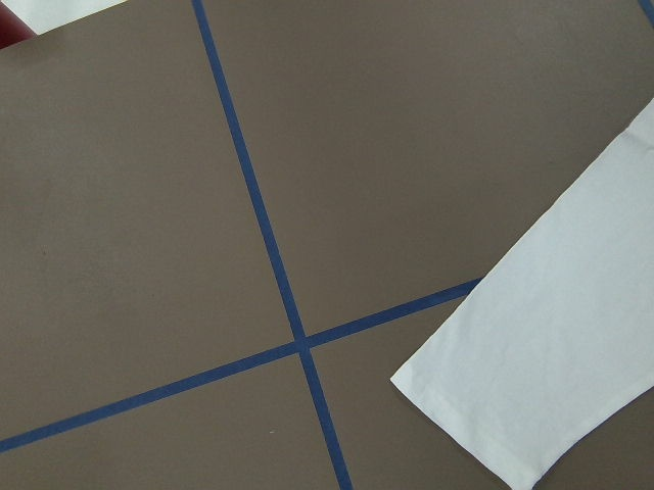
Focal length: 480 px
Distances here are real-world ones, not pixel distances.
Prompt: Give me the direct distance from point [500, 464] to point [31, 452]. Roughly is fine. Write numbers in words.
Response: thirty-nine centimetres

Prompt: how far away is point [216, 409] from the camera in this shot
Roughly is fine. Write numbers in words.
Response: forty centimetres

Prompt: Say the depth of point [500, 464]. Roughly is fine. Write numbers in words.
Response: thirty-seven centimetres

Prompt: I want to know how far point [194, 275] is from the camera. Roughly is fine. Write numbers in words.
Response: forty-two centimetres

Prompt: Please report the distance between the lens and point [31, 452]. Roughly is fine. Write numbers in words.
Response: forty centimetres

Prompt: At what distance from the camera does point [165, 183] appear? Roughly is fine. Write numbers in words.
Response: forty-five centimetres

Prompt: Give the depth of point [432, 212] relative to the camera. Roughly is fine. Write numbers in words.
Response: forty-one centimetres

